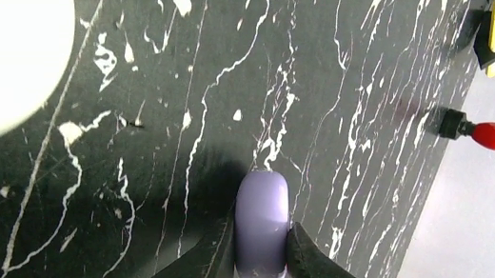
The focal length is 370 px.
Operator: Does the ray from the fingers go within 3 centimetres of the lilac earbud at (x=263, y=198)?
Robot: yes
